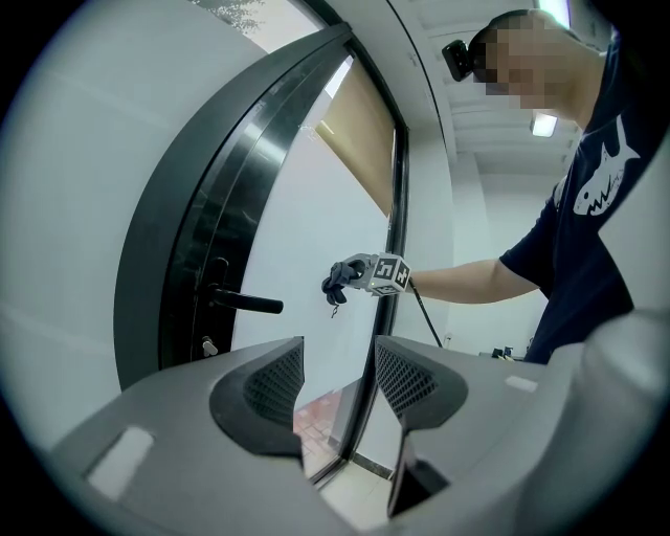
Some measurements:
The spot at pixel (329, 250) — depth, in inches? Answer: Roughly 18.3in.
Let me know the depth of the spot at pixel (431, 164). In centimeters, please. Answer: 89.2cm from the camera.
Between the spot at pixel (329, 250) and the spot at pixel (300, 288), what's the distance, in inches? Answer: Close to 5.6in.
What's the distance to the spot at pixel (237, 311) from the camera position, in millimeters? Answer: 266mm.
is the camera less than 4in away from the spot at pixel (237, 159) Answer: No
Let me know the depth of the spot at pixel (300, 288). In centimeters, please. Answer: Roughly 39.0cm from the viewpoint.
